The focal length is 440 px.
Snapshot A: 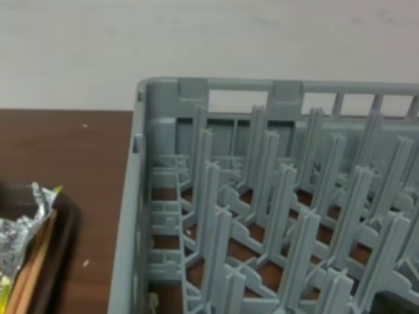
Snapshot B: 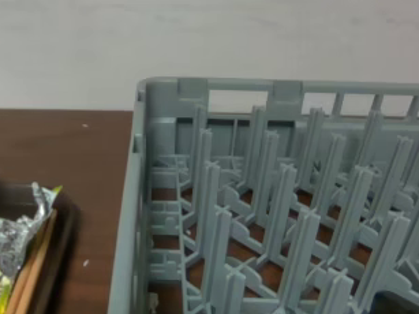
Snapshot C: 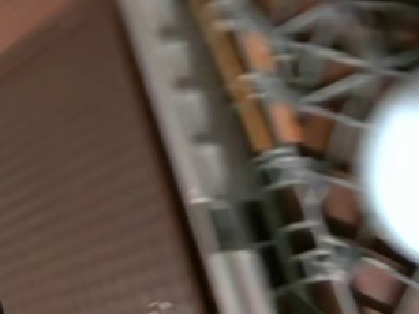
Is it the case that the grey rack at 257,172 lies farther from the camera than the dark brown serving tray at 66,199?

No

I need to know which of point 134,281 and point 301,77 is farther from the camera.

Of point 134,281 and point 301,77, the camera is farther from point 134,281.

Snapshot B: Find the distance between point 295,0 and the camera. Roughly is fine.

Seen from the camera, point 295,0 lies at a depth of 57 cm.

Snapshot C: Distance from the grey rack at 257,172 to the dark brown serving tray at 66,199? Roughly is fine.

The vector from the dark brown serving tray at 66,199 to the grey rack at 257,172 has a length of 20 cm.

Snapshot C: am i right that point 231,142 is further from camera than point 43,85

No

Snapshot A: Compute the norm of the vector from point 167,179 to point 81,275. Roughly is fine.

The 3D distance between point 167,179 and point 81,275 comes to 15 cm.

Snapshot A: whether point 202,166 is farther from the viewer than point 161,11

No

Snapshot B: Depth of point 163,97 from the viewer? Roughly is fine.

The scene depth at point 163,97 is 44 cm.

